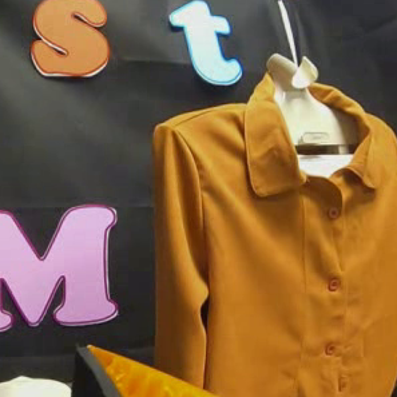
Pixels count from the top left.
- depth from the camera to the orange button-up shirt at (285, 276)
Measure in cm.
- 50.8 cm or so.
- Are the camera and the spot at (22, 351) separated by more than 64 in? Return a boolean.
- false
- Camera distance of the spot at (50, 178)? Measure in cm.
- It's 89.9 cm away.
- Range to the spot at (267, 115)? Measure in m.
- Somewhere near 0.516 m.
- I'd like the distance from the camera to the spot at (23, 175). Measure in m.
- I'd say 0.871 m.
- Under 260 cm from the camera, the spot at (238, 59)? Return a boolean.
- true
